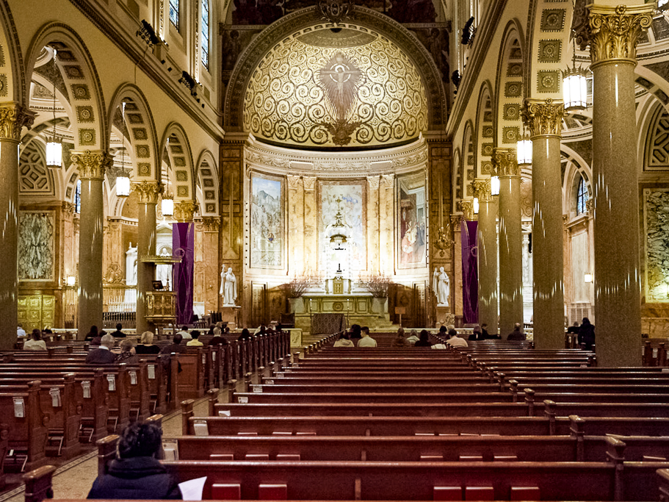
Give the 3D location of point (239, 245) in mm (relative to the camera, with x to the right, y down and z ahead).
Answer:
(-4288, -231, 30685)

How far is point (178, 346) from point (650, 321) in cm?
1665

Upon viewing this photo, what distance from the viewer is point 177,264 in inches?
1070

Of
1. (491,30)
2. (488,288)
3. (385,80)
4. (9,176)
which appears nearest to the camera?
(9,176)

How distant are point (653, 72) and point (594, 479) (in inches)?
737

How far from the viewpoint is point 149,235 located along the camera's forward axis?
74.8 ft

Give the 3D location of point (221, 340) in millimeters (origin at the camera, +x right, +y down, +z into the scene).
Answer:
(-2633, 2085, 15901)

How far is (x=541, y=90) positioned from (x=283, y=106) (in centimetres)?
2062

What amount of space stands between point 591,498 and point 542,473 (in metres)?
0.30

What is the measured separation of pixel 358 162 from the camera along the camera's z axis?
34.3 m

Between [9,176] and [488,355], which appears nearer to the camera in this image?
[488,355]

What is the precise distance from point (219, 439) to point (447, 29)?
94.4 ft

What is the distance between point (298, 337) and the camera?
85.9 ft

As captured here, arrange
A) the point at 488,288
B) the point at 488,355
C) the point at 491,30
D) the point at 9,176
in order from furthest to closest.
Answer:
1. the point at 488,288
2. the point at 491,30
3. the point at 9,176
4. the point at 488,355

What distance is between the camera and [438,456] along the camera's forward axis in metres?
4.37

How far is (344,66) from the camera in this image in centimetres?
3316

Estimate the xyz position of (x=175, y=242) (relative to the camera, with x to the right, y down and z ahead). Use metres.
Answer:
(-6.15, -0.31, 26.45)

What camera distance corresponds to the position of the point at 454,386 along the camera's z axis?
7300mm

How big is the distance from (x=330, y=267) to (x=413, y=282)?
4.51 m

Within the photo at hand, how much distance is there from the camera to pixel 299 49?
32.1 metres

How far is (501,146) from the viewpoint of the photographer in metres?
18.4

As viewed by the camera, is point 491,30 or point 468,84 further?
point 468,84
